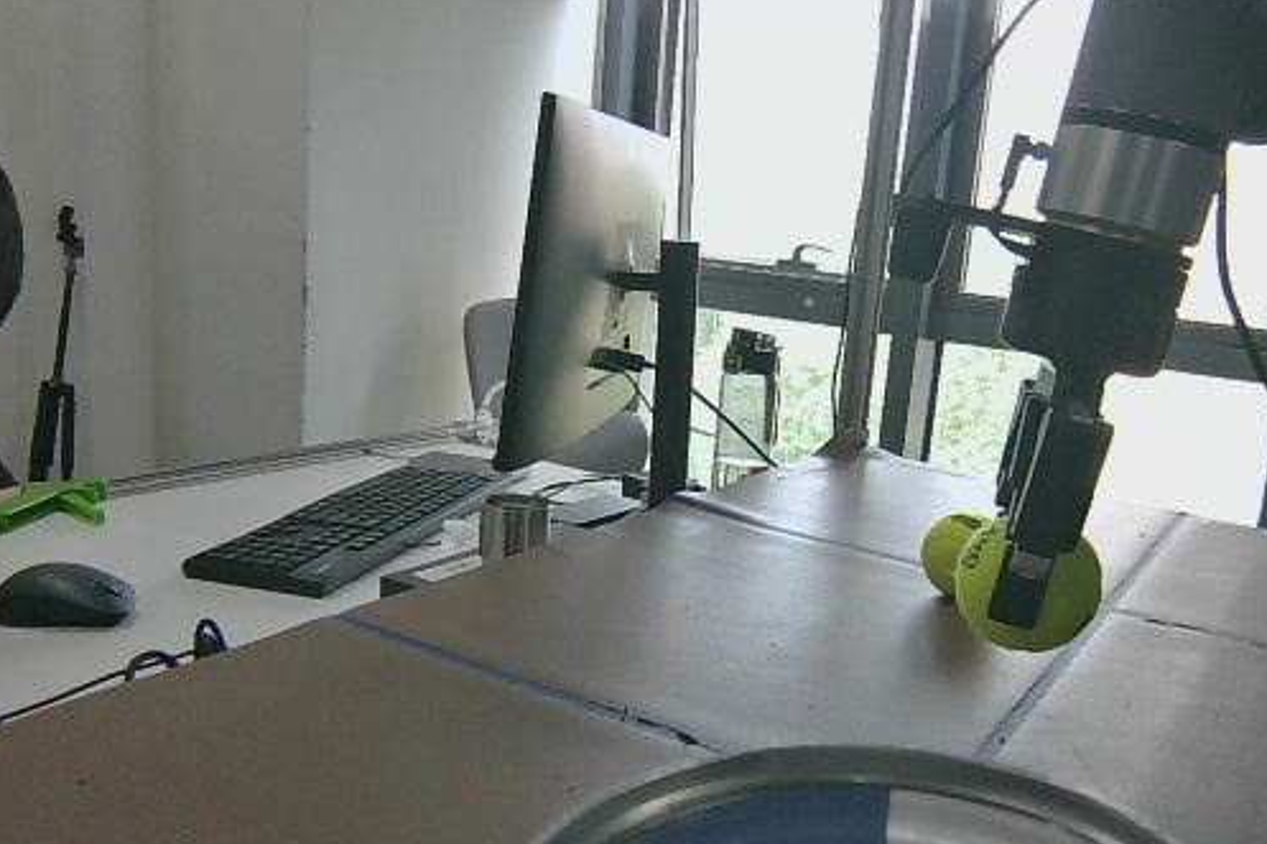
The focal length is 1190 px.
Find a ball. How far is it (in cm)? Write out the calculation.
Position in the image: (936, 552)
Endpoints: (932, 582), (965, 513)
Apparent size = √((965 - 932)² + (582 - 513)²) = 76 px
Physical size ≈ 5.7 cm
Distance = focal length · physical size / apparent size = 1190 · 5.7 / 76 = 89.2 cm
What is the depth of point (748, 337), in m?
1.373
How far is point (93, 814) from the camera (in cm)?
50.2
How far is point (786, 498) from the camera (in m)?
1.153
